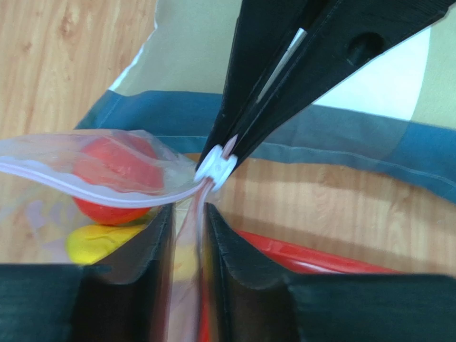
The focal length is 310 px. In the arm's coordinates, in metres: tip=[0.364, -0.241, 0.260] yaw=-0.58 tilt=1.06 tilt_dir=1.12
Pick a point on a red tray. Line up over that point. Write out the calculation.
Red tray: at (301, 259)
Spot straight below the gripper: (232, 222)
Gap right in the image: about 0.072 m
Gap up in the image: about -0.035 m
Image right, in the arm's axes = (cos(yaw), sin(yaw)) = (cos(-0.58), sin(-0.58)) = (0.836, -0.548)
Image up, in the arm's axes = (-sin(yaw), cos(yaw)) = (0.548, 0.836)
Move = gap right * image right + gap up * image up = 0.072 * (0.836, -0.548) + (-0.035) * (0.548, 0.836) = (0.041, -0.069) m
Goal = tip + move = (0.364, -0.241) + (0.041, -0.069) = (0.405, -0.310) m
Distance to move = sqrt(0.041^2 + (-0.069)^2) = 0.080 m
Lined up already (within 0.02 m)? 0.080 >= 0.02, so no
